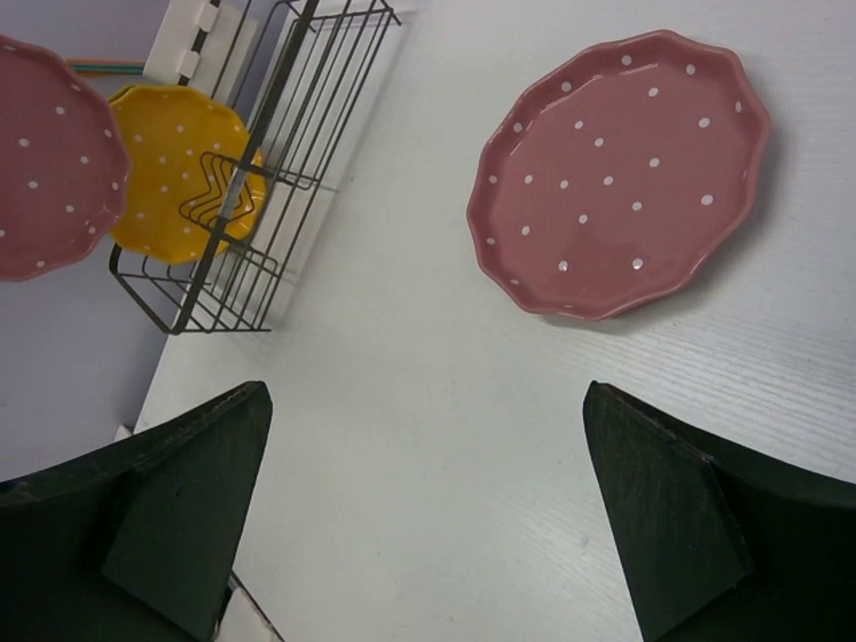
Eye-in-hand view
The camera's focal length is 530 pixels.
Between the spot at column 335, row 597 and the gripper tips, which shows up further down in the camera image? In the camera image, the spot at column 335, row 597 appears further down.
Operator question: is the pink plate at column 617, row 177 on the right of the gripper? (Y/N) Y
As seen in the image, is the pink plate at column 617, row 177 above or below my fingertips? In the image, the pink plate at column 617, row 177 is above the fingertips.
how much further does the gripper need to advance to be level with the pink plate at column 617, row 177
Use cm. The along-axis distance from the fingertips to the pink plate at column 617, row 177 works out to 21.4 centimetres.
